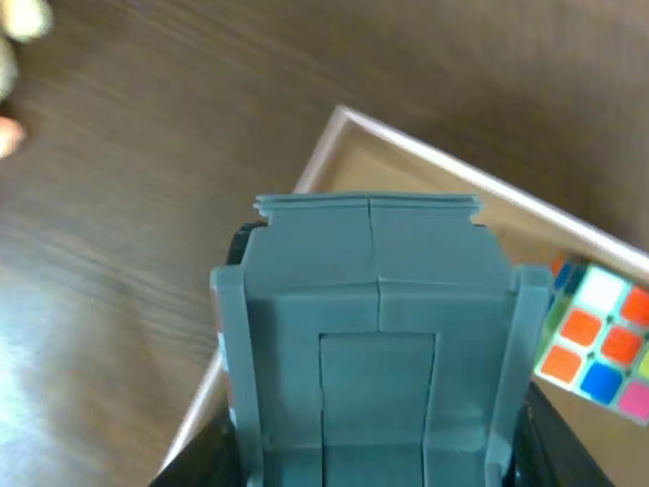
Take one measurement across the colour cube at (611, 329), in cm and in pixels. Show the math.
True span: about 5.5 cm
Opposite edges: (581, 395), (632, 286)
Apparent span = sqrt((632 - 581)^2 + (395 - 286)^2) = 120 px
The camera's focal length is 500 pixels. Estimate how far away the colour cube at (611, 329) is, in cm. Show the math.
Distance from the camera = focal length * true span / apparent span = 500 * 5.5 / 120 = 22.9 cm
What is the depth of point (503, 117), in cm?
28.2
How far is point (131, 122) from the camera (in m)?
0.31
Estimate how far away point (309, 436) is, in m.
0.09
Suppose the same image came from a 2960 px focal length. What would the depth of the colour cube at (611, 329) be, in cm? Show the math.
Distance from the camera = focal length * true span / apparent span = 2960 * 5.5 / 120 = 135.7 cm
